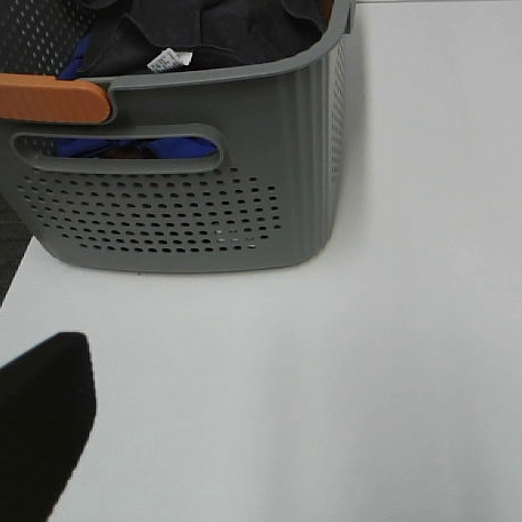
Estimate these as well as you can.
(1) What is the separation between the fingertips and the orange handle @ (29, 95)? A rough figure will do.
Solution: Estimated at 0.24m.
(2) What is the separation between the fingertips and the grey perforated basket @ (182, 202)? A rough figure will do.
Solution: Estimated at 0.26m.
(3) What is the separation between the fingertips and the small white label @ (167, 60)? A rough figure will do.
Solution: Estimated at 0.40m.
